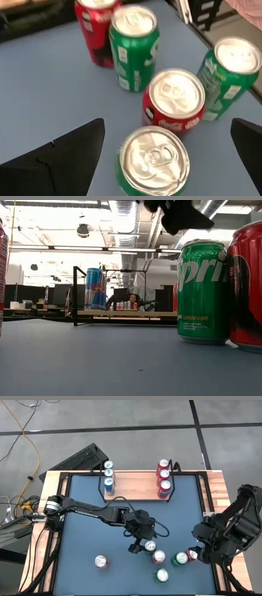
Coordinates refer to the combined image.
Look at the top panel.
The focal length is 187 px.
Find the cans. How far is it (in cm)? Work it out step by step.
Position in the image: (175, 107)
Edge pixels: (142, 100), (204, 100)
Size in pixels = 204 − 142 = 62 px
Physical size ≈ 6.2 cm
Depth = focal length × physical size ÷ size in pixels = 187 × 6.2 ÷ 62 = 18.7 cm
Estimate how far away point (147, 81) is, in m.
0.301
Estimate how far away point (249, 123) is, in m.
0.097
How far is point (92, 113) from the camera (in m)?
0.290
